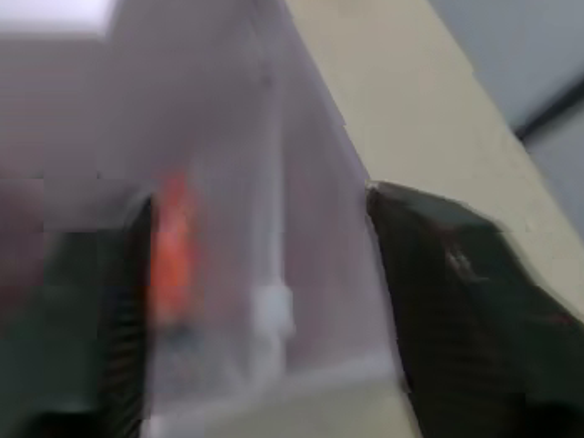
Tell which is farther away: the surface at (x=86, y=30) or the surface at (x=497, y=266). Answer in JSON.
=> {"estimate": "surface at (x=86, y=30)"}
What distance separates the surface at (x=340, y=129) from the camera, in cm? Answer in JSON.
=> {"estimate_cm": 22.1}
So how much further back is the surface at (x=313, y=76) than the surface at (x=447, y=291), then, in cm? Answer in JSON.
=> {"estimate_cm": 15.9}
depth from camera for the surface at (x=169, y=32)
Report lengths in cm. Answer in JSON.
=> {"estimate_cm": 19.9}
